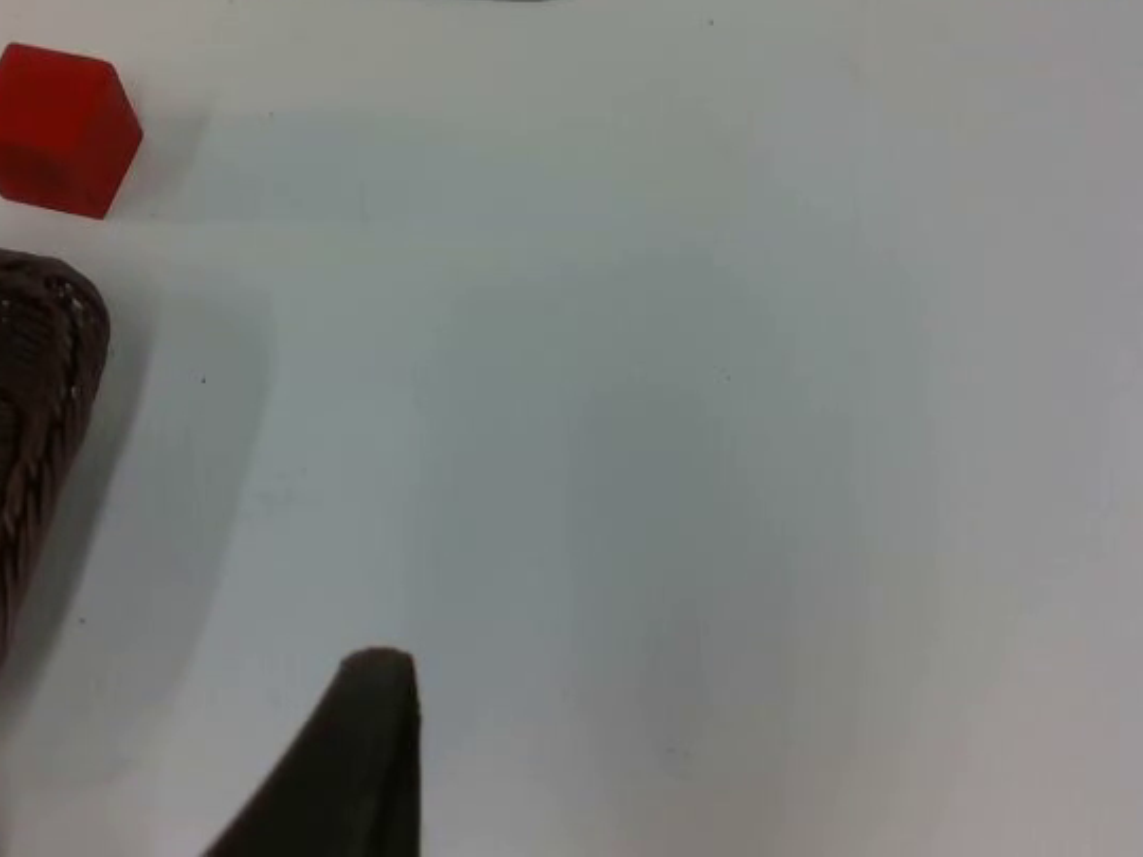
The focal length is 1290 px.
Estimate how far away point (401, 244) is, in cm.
55.3
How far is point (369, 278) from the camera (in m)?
0.55
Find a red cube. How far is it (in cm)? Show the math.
Position in the image: (53, 128)
Edge pixels: (36, 207), (69, 53)
Apparent size = sqrt((69 - 36)^2 + (207 - 53)^2) = 157 px
Actual size ≈ 6.7 cm
Depth = focal length * actual size / apparent size = 1290 * 6.7 / 157 = 55.1 cm
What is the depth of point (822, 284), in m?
0.53
